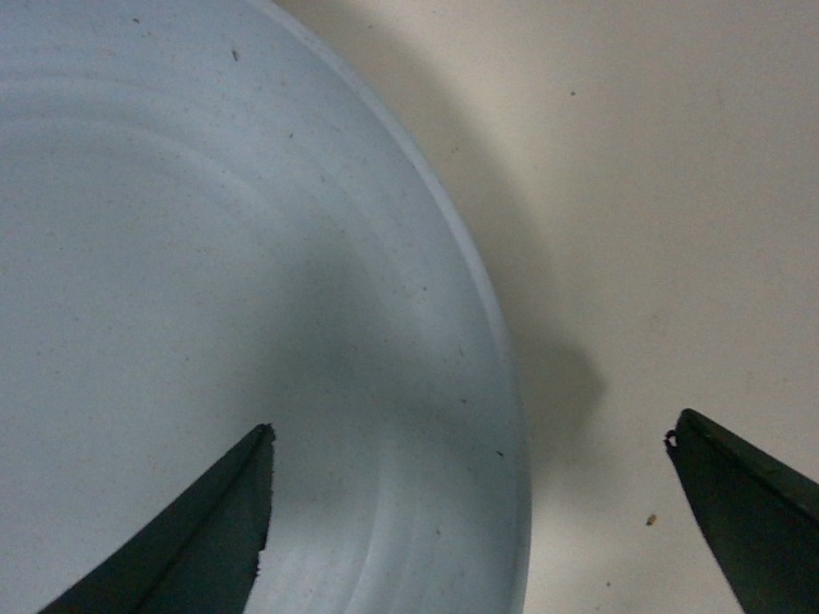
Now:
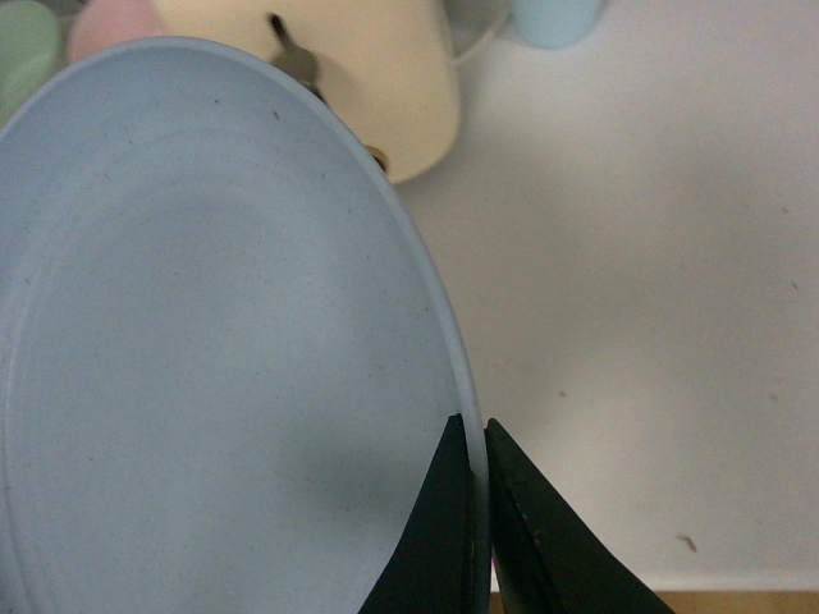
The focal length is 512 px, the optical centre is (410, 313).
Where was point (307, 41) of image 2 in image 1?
out of view
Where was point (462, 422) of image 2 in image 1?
on the gripper
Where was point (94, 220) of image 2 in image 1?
out of view
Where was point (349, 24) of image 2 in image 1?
out of view
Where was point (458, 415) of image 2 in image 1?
on the gripper
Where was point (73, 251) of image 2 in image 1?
out of view
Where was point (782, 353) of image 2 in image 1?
out of view
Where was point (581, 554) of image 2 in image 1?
on the gripper
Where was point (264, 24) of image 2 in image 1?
out of view
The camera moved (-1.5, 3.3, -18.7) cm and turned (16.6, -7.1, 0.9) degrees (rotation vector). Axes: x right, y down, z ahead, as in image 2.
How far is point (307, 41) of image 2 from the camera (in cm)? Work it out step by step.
Same point in image 1: out of view, so can't triangulate
Estimated depth ~ 22.0 cm
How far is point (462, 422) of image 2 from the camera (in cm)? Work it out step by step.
Same point in image 1: it moves with the camera, so can't triangulate
Estimated depth ~ 9.0 cm
